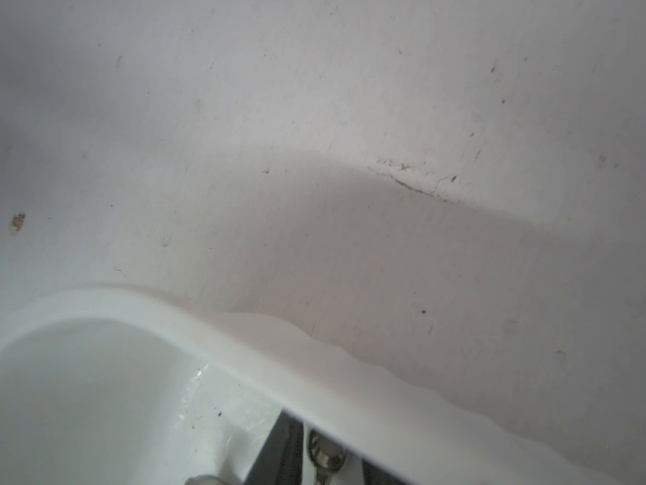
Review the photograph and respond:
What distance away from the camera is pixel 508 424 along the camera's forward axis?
93 millimetres

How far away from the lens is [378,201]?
10.7 centimetres

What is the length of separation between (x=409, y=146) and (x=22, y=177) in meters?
0.19

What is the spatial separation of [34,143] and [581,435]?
0.25 meters

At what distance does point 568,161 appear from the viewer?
0.10 metres

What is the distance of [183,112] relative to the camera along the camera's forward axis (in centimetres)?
12.5

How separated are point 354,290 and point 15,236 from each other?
17.0 centimetres

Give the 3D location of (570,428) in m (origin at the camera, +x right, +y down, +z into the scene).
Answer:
(0.073, 0.052, 0.090)

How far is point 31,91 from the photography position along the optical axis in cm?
14.2

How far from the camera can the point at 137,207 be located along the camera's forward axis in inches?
4.82

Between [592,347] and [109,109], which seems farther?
[109,109]

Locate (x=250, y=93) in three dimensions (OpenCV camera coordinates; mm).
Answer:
(-31, -59, 121)

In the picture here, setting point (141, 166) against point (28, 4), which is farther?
point (28, 4)

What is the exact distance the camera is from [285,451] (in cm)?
7.7

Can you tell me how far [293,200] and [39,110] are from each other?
149mm

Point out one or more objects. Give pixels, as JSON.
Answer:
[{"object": "box wall", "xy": [193, 318]}]

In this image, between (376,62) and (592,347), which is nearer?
(592,347)

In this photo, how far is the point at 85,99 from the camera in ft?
0.44
